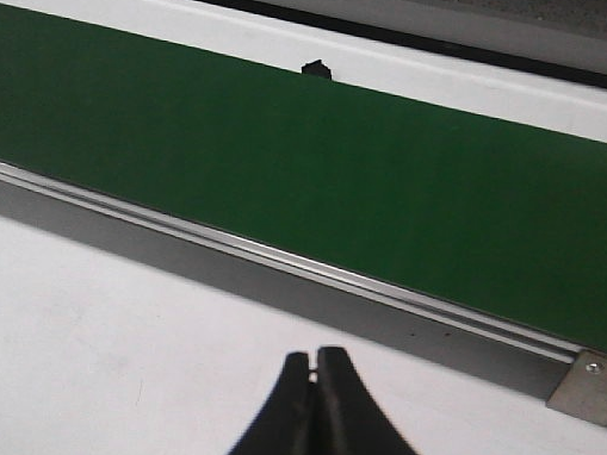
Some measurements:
The distance from the camera to pixel (514, 231) is 33.0cm.
The z-distance from the camera to pixel (45, 224) is 44.3cm.
The distance from the camera to pixel (332, 17) is 57.1cm.
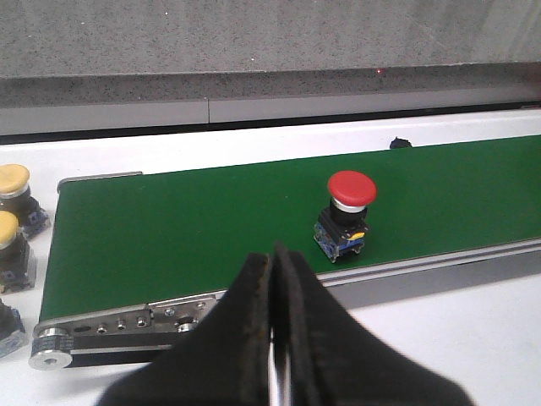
The distance from the camera to pixel (158, 239) is 36.2cm.
The z-distance from the camera to pixel (93, 141) is 55.4cm.
The distance from the camera to pixel (187, 153) is 55.3cm.
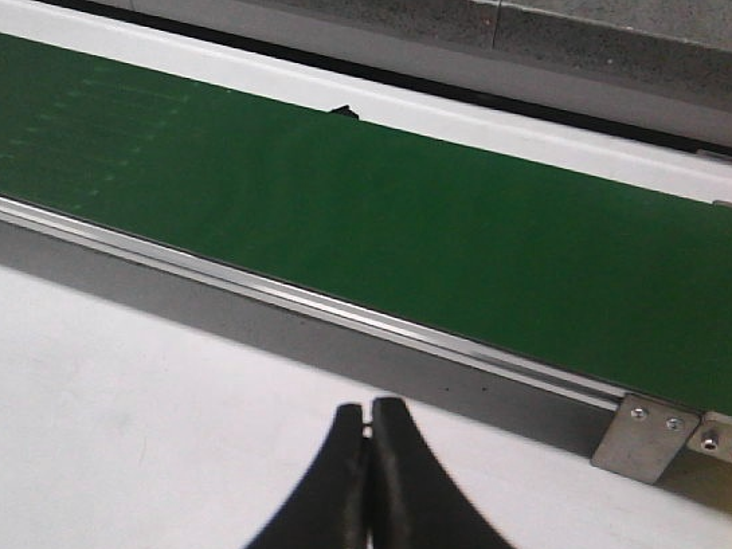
The distance from the camera to pixel (317, 372) is 39.5cm.
The z-distance from the camera to pixel (137, 487) is 34.5cm.
The distance from the camera to pixel (477, 86) is 57.4cm.
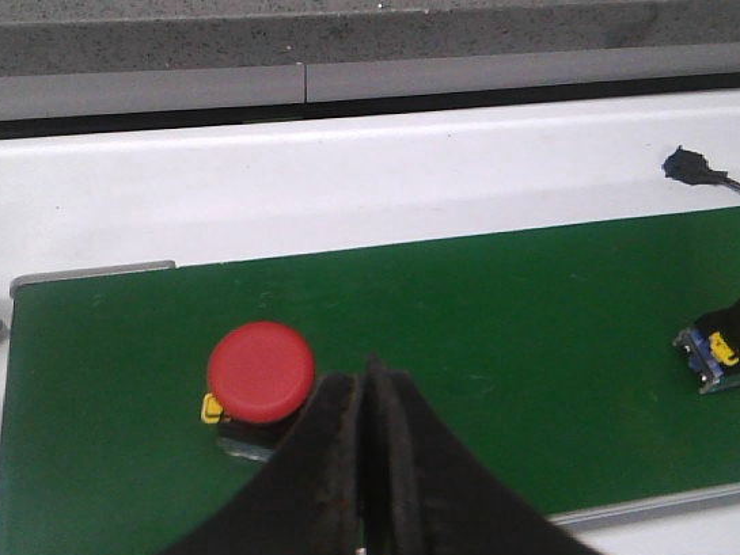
The distance from the camera to pixel (523, 453) is 30.3cm.
The z-distance from the camera to pixel (720, 551) is 35.3cm.
The distance from the camera to pixel (181, 326) is 32.0cm.
